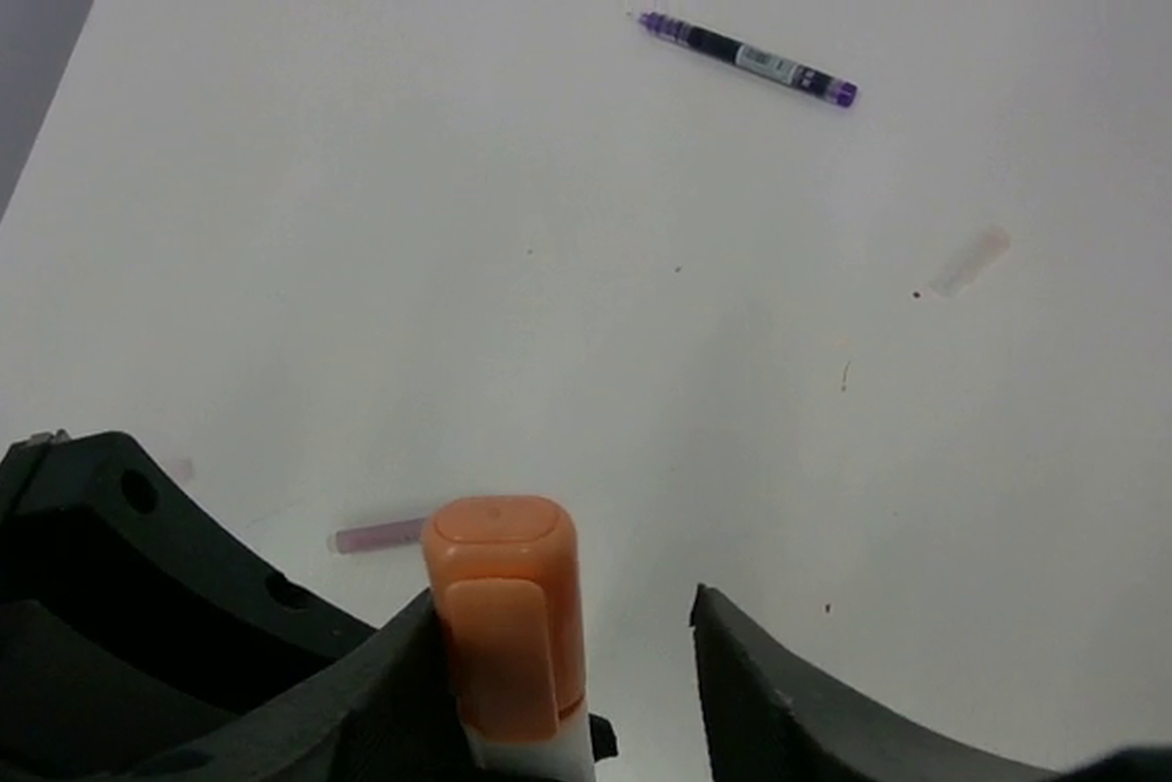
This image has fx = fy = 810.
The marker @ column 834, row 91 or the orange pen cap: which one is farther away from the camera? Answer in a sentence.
The marker, it's more distant.

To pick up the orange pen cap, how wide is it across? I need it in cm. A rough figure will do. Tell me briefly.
Something like 2 cm.

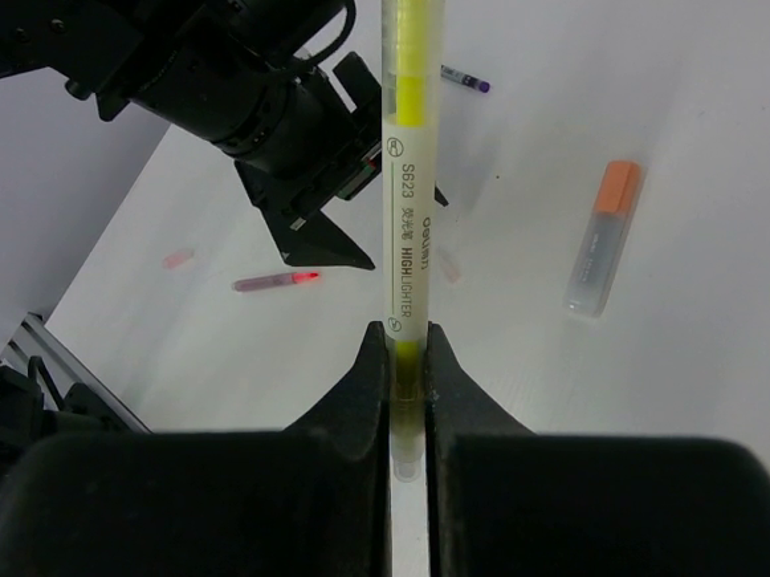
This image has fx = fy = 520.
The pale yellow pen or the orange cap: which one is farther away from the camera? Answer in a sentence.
The orange cap, it's more distant.

